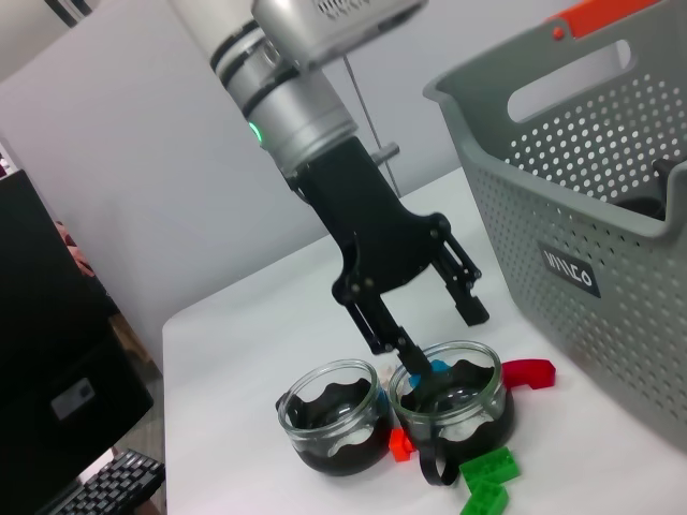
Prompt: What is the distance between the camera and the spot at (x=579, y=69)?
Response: 898 millimeters.

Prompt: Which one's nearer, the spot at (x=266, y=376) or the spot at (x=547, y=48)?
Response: The spot at (x=547, y=48).

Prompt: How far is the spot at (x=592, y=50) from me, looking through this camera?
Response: 526 millimeters.

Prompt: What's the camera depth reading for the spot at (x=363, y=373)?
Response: 486 millimeters.

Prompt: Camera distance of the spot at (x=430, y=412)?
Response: 452 millimeters.

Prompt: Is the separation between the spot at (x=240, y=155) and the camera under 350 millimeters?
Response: No.

